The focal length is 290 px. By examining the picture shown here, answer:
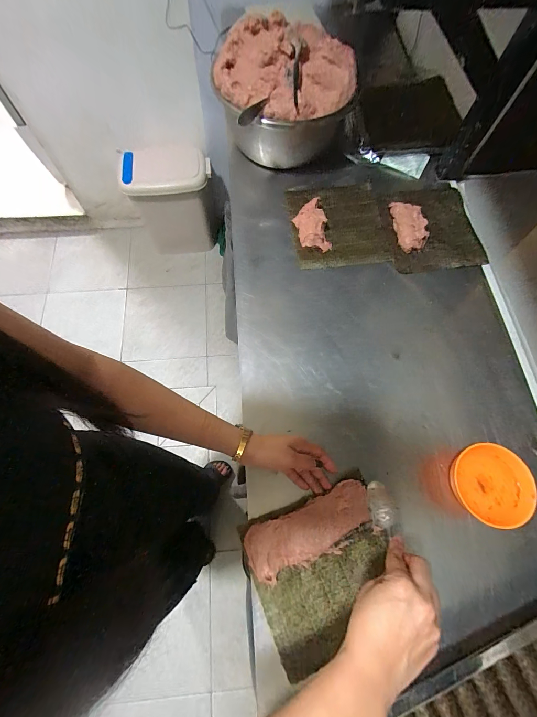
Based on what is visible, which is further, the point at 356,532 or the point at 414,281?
the point at 414,281

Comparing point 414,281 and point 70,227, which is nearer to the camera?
point 414,281

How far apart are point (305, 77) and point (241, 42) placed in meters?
0.135

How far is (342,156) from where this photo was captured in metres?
0.608

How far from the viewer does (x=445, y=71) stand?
0.594 m

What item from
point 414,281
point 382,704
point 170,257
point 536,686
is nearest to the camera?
point 382,704

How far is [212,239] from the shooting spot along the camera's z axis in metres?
1.519

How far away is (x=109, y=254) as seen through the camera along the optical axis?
1.554 m

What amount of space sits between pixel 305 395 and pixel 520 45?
60.5cm

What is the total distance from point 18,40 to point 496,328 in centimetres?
161.0

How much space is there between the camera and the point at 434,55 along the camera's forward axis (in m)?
0.562

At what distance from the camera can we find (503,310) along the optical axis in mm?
549

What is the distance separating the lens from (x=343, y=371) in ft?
1.630

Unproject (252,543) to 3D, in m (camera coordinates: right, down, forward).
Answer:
(-0.023, 0.251, 0.398)

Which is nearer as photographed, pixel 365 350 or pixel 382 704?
pixel 382 704

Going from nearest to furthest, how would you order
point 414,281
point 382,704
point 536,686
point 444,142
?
point 382,704 → point 536,686 → point 414,281 → point 444,142

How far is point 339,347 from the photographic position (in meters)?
0.512

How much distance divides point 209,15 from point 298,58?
721 millimetres

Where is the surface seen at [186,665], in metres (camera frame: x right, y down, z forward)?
(-0.275, 1.022, 0.965)

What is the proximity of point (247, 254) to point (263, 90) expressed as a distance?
0.273 m

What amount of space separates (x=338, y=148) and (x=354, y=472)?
60.4cm

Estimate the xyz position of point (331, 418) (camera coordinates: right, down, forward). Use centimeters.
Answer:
(9.9, 9.5, 47.1)

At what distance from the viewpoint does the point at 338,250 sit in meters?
0.584
